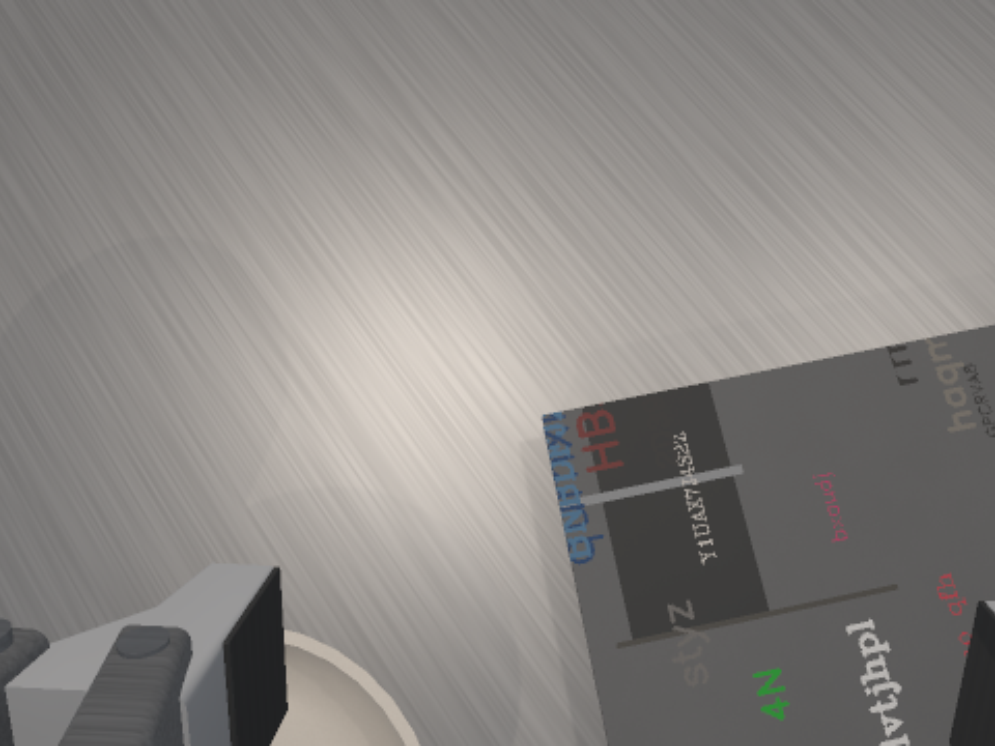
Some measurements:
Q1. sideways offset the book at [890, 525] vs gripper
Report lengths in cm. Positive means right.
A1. 7.6

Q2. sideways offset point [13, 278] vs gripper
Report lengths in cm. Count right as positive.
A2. -17.6

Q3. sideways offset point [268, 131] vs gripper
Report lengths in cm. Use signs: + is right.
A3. -10.4

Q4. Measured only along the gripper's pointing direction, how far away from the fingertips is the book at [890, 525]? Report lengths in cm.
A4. 10.9

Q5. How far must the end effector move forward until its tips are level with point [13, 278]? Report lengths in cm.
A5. 16.1

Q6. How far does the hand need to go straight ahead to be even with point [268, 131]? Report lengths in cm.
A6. 18.9

